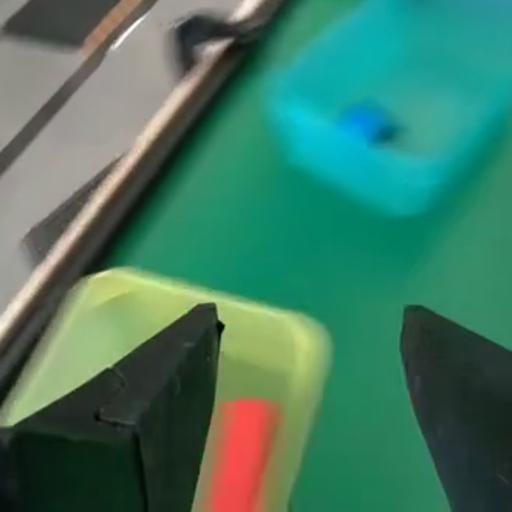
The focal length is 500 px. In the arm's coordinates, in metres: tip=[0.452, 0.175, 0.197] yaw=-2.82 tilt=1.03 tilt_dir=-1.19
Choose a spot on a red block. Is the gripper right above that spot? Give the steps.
Red block: pixel (245, 449)
Spot straight below the gripper: (323, 501)
Offset right in the image ≈ -0.037 m
Offset up in the image ≈ 0.021 m
Image right, in the arm's axes = (cos(yaw), sin(yaw)) = (cos(-2.82), sin(-2.82)) = (-0.949, -0.316)
Image up, in the arm's axes = (-sin(yaw), cos(yaw)) = (0.316, -0.949)
Move = offset right · image right + offset up · image up = -0.037 · (-0.949, -0.316) + 0.021 · (0.316, -0.949) = (0.042, -0.008) m
Goal = tip + move = (0.452, 0.175) + (0.042, -0.008) = (0.494, 0.167) m
Distance to move = √(0.042² + (-0.008)²) = 0.043 m
Lined up (within 0.02 m)? 0.043 ≥ 0.02, so no
